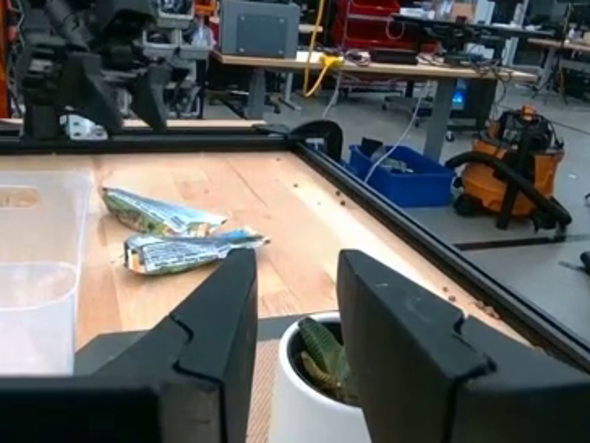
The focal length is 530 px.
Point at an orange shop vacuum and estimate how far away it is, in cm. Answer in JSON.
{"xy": [513, 159], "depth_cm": 263.3}
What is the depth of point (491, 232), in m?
2.662
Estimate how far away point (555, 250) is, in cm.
254.1
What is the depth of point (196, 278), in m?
0.450
